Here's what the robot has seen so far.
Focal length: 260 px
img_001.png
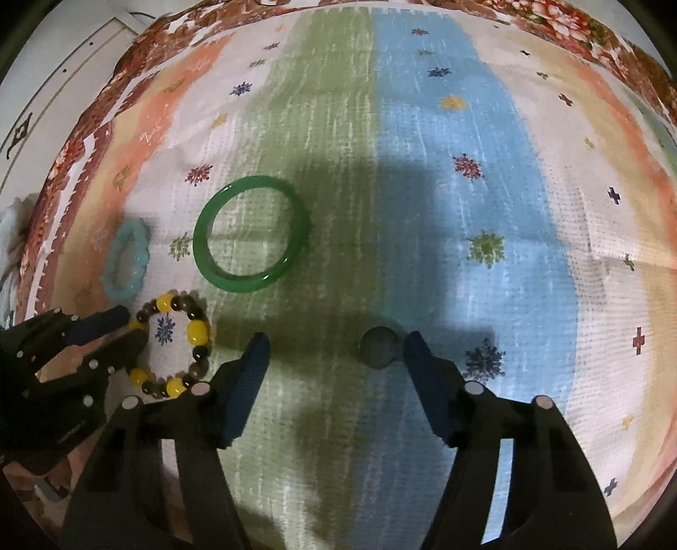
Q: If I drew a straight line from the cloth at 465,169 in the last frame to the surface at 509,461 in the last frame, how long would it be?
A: about 17.0 centimetres
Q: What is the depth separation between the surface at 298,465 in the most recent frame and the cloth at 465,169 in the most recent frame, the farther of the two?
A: about 3.1 centimetres
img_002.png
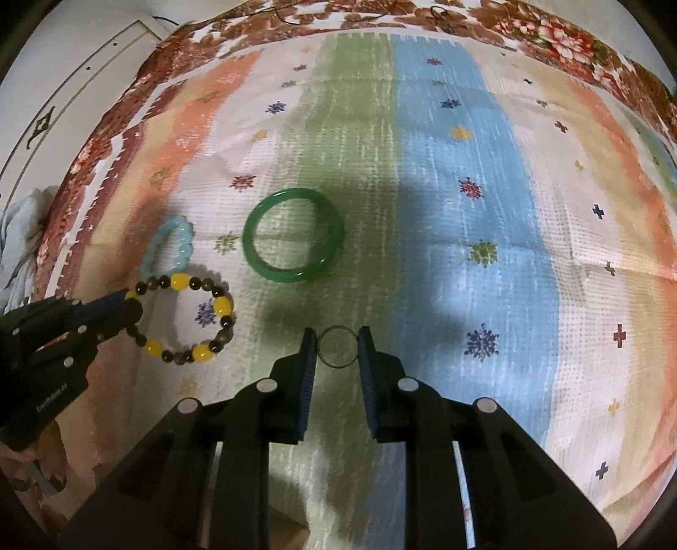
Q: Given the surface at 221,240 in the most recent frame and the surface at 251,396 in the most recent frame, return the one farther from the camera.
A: the surface at 221,240 in the most recent frame
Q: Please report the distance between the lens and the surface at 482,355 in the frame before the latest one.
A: about 10.7 centimetres
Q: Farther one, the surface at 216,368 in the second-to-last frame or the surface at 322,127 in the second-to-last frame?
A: the surface at 322,127 in the second-to-last frame
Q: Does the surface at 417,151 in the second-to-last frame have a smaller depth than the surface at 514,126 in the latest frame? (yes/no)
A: yes
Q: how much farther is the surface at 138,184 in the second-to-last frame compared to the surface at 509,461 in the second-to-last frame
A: about 9.7 centimetres
